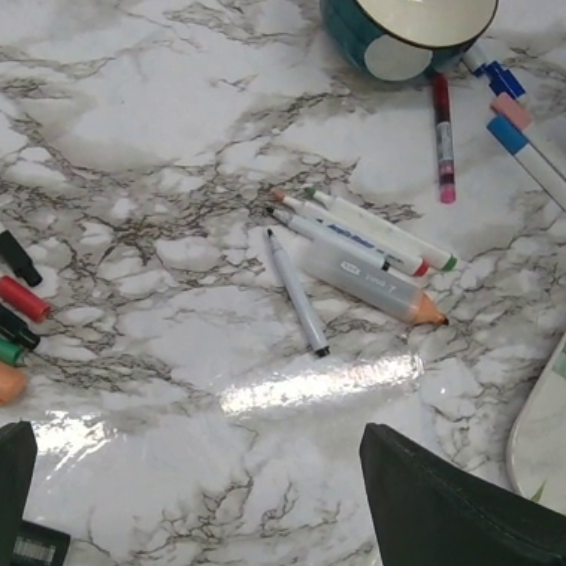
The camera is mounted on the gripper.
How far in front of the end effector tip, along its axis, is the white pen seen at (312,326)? 16.7 centimetres
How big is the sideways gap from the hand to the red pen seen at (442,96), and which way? right 16.5 centimetres
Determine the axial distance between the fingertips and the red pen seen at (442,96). 33.4 centimetres
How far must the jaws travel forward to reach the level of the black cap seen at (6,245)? 17.9 centimetres
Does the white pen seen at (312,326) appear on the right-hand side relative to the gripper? yes
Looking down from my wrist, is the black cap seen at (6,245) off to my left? yes
